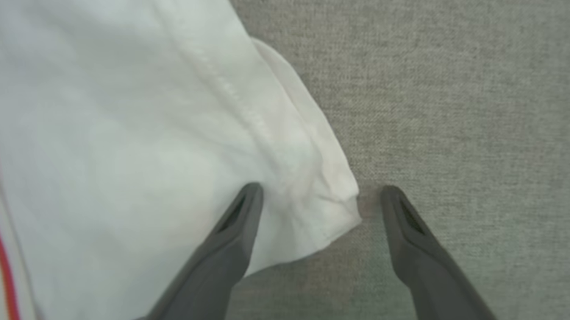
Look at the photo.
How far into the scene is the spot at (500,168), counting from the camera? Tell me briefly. The camera is 10.0 cm from the spot at (500,168).
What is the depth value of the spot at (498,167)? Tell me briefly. The spot at (498,167) sits about 10.0 cm away.
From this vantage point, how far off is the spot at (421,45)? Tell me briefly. I'd estimate 9.6 cm.
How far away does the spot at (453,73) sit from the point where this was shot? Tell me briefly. Around 9.7 cm.
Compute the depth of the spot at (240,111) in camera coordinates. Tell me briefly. Roughly 9.3 cm.
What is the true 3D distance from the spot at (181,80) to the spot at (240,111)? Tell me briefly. Estimated: 2.0 cm.
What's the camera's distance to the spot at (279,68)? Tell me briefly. 9.4 cm or so.
